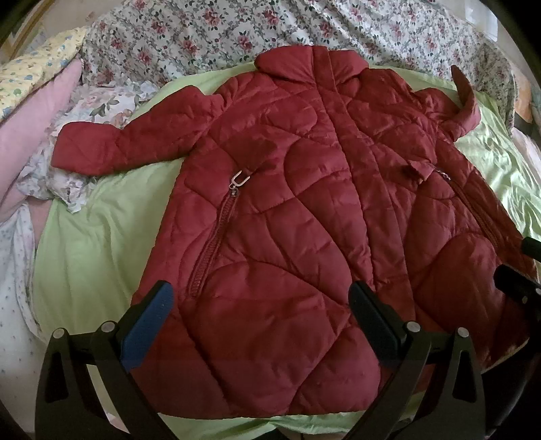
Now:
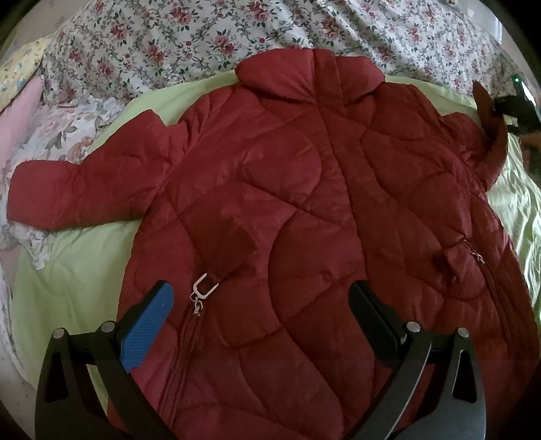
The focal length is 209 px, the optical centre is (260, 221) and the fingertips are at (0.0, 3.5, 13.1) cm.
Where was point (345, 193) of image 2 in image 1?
[333, 131]
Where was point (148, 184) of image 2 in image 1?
[196, 129]
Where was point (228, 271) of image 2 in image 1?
[257, 168]
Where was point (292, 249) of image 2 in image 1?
[299, 155]
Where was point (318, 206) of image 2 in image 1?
[315, 135]
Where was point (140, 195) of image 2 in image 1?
[188, 137]
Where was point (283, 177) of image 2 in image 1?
[292, 121]
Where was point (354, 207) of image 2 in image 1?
[340, 138]
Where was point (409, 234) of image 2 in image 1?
[381, 154]
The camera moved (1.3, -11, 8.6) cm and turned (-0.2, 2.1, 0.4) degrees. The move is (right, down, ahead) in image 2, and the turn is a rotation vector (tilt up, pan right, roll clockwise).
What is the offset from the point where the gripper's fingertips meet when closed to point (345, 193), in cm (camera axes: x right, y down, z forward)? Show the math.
Same point in image 1: (333, 131)
Lens distortion: too large to triangulate
Estimated depth ~ 20.2 cm
Right of the camera ~ 8.7 cm
Down from the camera ~ -2.9 cm
Offset = (right, down, depth) - fingertips = (8.7, -2.9, 20.2) - (0.0, 3.5, 13.1) = (8.7, -6.4, 7.1) cm
Between the fingers? no
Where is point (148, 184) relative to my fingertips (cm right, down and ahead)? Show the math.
Same point in image 1: (196, 129)
Lens distortion: too large to triangulate
Estimated depth ~ 22.3 cm
Right of the camera ~ -13.5 cm
Down from the camera ~ -4.4 cm
Offset = (right, down, depth) - fingertips = (-13.5, -4.4, 22.3) - (0.0, 3.5, 13.1) = (-13.5, -7.9, 9.2) cm
Between the fingers? no
